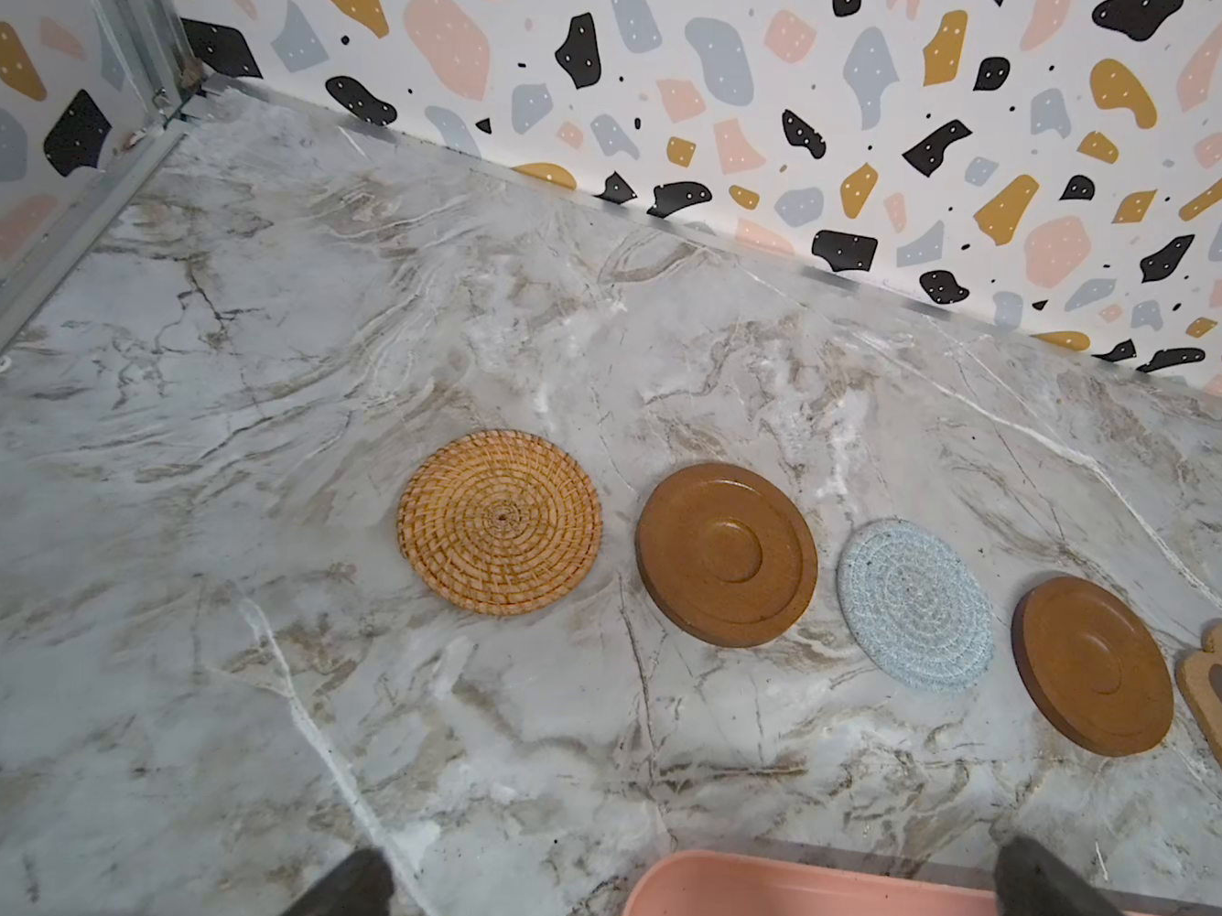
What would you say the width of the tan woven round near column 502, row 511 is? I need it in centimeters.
10.6 cm
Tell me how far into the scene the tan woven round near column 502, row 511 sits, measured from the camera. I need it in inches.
13.4 in
